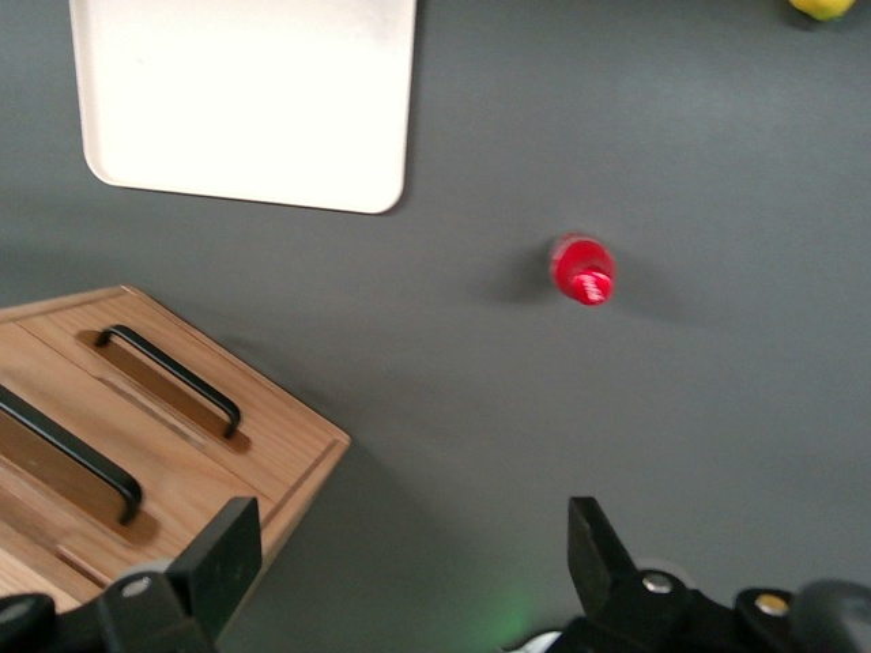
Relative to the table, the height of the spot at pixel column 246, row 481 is 16.9 centimeters.
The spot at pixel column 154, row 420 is 16.8 centimeters above the table.
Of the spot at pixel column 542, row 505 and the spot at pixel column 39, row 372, the spot at pixel column 542, row 505 is lower.
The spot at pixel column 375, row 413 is 0.0 centimeters above the table.
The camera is 57.1 centimeters above the table.
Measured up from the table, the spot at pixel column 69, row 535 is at 30.8 centimeters.
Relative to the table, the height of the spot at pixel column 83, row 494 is 28.2 centimeters.
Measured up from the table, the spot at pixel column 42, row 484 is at 29.1 centimeters.
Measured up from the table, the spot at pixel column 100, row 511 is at 28.4 centimeters.
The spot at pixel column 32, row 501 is 30.4 centimeters above the table.
